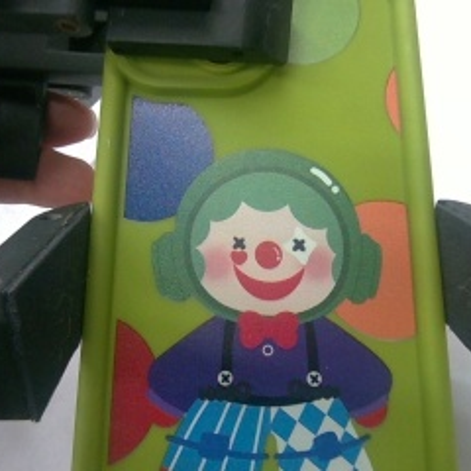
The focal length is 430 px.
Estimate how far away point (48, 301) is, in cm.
6.8
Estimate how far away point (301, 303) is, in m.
0.080
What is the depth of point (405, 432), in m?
0.075
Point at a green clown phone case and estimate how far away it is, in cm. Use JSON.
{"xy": [263, 366], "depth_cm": 7.8}
